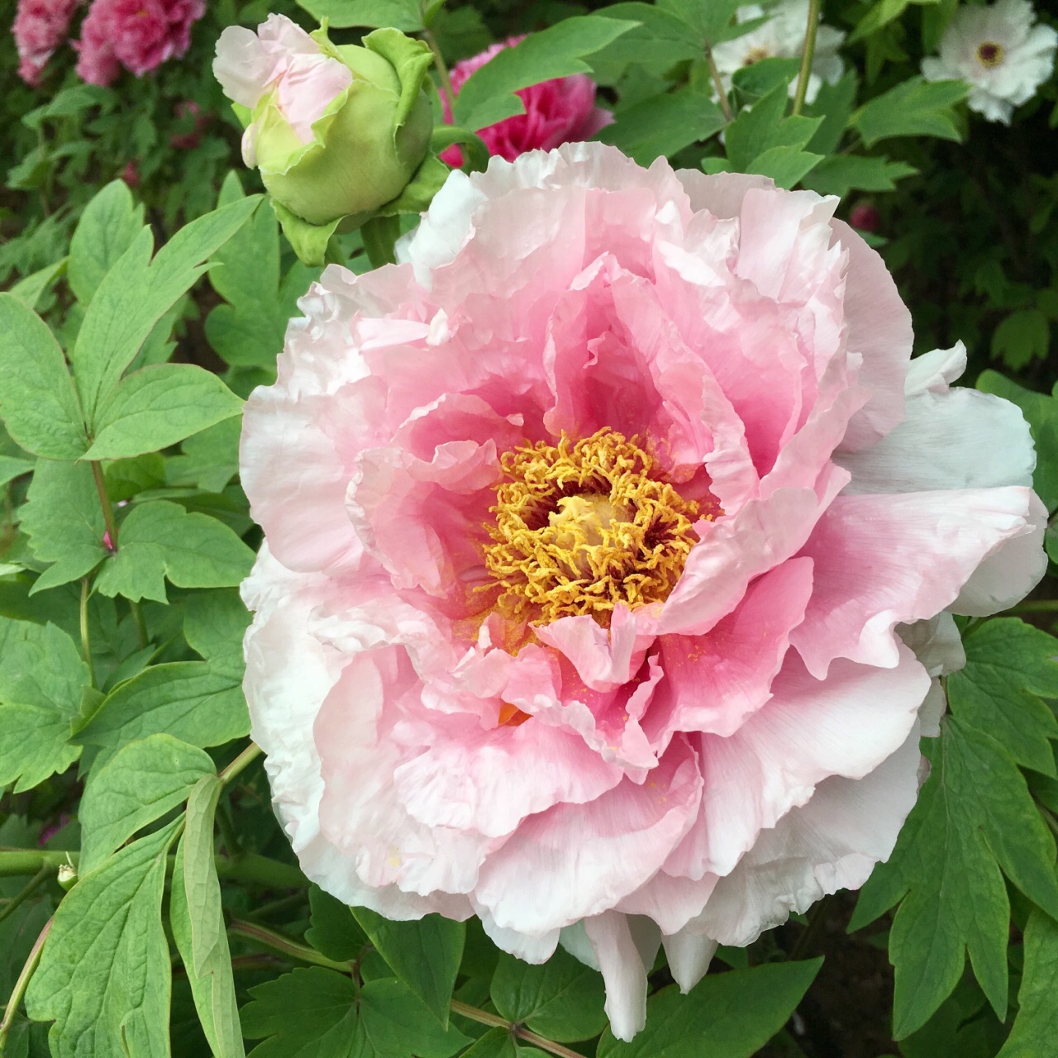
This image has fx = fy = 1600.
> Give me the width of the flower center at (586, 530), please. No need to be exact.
50mm
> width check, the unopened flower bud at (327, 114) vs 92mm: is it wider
nope
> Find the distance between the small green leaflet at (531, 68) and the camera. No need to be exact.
431mm
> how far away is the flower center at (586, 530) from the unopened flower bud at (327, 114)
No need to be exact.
109mm
